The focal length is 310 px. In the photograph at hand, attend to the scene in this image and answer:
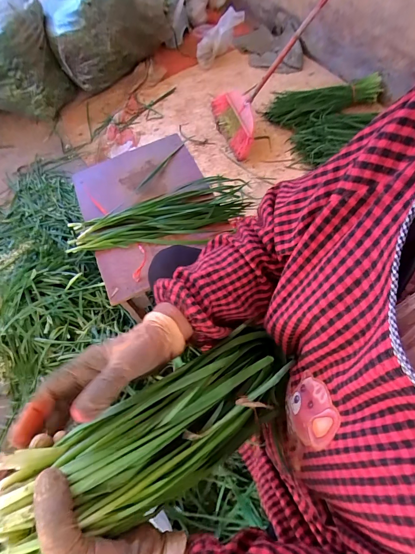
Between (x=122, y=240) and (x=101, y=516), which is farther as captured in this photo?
(x=122, y=240)

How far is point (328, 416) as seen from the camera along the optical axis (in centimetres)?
27.7

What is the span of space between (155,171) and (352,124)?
2.528 ft

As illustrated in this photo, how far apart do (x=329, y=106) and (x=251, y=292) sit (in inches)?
44.55

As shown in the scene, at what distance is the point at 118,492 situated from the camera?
0.247 metres

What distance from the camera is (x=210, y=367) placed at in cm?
32.4

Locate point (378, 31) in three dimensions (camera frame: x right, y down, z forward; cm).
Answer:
(63.8, -91.6, 114.9)

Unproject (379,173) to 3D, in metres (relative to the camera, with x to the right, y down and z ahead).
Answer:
(0.130, -0.078, 0.233)

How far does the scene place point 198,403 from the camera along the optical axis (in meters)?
0.298

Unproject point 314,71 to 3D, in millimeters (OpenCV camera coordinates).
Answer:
(476, -913, 1368)

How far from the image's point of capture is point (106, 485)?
9.57 inches

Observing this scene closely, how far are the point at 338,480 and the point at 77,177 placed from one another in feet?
2.848

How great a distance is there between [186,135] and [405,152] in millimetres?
1215

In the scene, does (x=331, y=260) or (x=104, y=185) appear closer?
(x=331, y=260)

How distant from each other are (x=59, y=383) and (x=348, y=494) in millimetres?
260

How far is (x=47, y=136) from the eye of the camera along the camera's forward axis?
1384 mm

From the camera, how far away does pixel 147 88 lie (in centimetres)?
148.3

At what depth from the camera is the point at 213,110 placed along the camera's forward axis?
1320 mm

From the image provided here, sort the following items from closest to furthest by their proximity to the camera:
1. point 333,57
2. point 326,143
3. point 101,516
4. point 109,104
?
1. point 101,516
2. point 326,143
3. point 333,57
4. point 109,104

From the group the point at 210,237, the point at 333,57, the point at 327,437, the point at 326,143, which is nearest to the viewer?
the point at 327,437

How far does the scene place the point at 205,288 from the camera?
1.114 ft

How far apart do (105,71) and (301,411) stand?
5.585 feet

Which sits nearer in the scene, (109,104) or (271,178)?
(271,178)
